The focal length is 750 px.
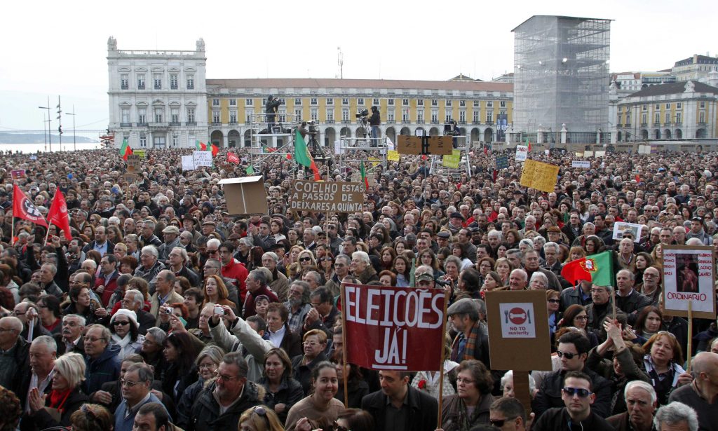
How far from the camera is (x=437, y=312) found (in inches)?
167

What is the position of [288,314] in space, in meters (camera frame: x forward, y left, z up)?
(5.89, 0.56, -0.78)

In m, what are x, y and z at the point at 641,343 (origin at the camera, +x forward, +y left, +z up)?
(5.41, -2.05, -0.93)

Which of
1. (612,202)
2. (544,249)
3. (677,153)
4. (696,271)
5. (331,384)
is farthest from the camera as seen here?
(677,153)

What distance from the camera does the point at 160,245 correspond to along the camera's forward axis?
983cm

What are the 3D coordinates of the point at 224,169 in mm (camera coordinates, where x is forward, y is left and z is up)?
(23656, 4283, 1446)

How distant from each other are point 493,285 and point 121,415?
3469mm

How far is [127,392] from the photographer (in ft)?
14.1

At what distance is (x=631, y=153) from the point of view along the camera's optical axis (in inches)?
1784

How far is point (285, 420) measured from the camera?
14.9ft

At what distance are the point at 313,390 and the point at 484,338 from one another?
143 centimetres

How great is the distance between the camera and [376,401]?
428 centimetres

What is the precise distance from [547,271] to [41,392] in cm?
449

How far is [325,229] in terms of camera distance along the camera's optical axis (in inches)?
408

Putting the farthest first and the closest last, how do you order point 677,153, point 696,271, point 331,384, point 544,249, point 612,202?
1. point 677,153
2. point 612,202
3. point 544,249
4. point 696,271
5. point 331,384

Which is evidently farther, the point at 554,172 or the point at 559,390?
the point at 554,172

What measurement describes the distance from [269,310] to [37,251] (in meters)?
4.75

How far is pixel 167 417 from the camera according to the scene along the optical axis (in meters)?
3.97

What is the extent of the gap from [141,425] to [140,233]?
6836 mm

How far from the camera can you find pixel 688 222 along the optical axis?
10.5 metres

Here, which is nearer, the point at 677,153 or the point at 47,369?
the point at 47,369

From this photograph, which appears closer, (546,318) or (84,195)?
(546,318)

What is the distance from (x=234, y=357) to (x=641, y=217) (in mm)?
7803
